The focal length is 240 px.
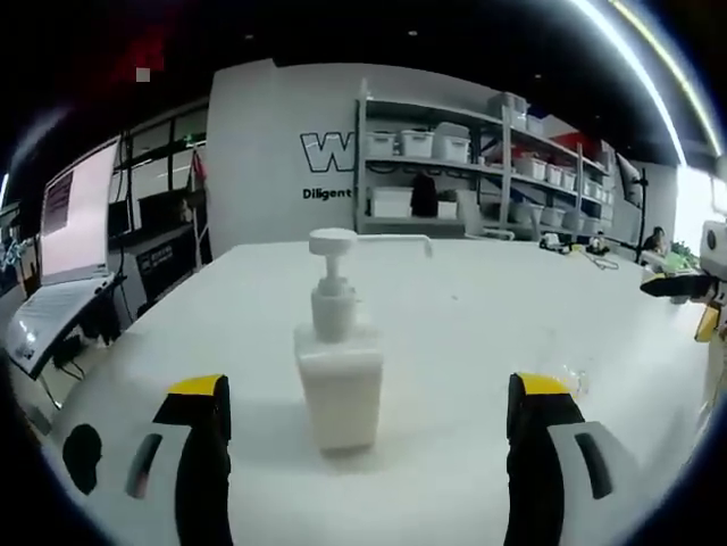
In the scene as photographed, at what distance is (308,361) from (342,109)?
2.82 meters

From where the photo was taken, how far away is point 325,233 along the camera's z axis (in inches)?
5.88

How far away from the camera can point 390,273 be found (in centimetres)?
65.7

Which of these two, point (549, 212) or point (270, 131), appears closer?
point (270, 131)

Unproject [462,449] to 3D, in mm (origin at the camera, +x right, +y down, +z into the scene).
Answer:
(92, 173, 177)

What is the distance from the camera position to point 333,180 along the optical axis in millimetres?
2504

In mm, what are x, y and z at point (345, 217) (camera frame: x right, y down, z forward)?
(-267, -632, 2662)

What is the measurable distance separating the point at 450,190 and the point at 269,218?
204.8 cm

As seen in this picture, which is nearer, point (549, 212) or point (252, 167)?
point (252, 167)

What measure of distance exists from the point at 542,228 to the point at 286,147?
127.37 inches

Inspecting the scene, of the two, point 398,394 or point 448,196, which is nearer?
point 398,394

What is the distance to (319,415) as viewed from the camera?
162 mm

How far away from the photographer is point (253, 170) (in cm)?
221.0

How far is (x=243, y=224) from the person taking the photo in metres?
2.36

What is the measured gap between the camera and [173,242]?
1.72m

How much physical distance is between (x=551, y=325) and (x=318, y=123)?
2727 millimetres

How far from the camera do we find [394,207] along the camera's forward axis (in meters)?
2.24

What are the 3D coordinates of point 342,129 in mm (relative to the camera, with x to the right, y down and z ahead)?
(-301, -1603, 2318)

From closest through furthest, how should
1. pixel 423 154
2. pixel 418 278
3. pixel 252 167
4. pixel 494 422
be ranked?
1. pixel 494 422
2. pixel 418 278
3. pixel 423 154
4. pixel 252 167

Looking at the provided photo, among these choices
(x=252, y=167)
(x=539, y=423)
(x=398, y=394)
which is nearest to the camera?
(x=539, y=423)

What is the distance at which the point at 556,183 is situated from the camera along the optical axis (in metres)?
2.26

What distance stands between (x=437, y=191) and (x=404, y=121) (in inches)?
35.05

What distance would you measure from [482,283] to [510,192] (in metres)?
2.91
